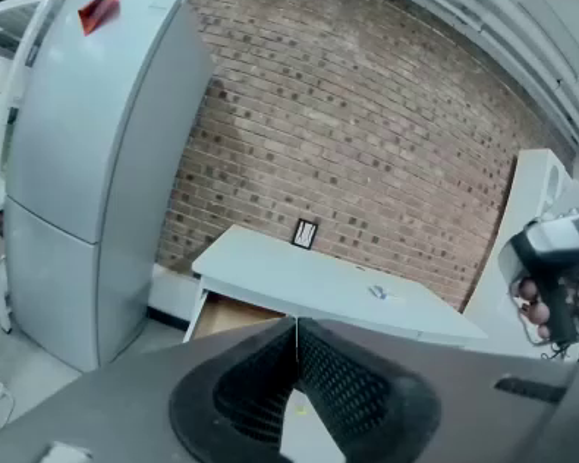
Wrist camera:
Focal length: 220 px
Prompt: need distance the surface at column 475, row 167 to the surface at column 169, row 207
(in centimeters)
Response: 199.2 centimeters

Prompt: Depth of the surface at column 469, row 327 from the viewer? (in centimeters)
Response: 82.2 centimeters

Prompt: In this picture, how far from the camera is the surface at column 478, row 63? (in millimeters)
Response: 1052 millimeters

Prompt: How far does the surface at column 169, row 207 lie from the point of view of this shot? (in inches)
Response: 45.2 inches

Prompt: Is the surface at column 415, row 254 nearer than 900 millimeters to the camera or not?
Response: no

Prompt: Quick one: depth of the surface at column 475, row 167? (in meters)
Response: 1.230 meters

